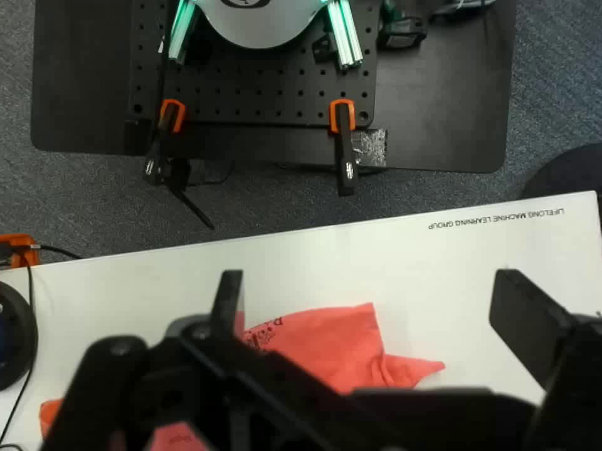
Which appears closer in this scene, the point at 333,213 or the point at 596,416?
the point at 596,416

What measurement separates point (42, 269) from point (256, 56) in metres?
0.405

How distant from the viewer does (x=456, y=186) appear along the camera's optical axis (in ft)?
4.203

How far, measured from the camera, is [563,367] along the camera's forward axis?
9.7 cm

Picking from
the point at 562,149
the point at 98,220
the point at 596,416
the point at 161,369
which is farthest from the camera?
the point at 98,220

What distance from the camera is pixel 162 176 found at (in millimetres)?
565

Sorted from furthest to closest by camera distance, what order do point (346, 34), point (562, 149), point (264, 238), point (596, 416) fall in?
point (562, 149), point (264, 238), point (346, 34), point (596, 416)

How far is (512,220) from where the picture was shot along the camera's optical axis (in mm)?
574

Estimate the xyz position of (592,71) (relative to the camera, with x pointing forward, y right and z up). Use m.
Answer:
(1.238, 0.756, 0.400)

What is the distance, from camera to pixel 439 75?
0.562 m

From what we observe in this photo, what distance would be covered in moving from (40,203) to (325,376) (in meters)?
1.203

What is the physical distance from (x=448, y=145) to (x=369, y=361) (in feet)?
0.913

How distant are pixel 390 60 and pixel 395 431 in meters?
0.550

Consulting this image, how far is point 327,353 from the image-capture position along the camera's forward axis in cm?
56.9

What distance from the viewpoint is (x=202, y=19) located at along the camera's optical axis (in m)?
0.558

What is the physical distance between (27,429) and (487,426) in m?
0.717

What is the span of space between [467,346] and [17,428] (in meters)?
0.616

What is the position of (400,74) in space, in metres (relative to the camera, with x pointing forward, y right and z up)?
(0.565, 0.120, 0.184)

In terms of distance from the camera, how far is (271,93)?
1.845 feet

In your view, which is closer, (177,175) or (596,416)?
(596,416)

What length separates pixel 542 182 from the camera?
121.7 centimetres

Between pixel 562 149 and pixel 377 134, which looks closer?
pixel 377 134

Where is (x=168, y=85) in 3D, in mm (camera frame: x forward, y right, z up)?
(569, -166, 176)
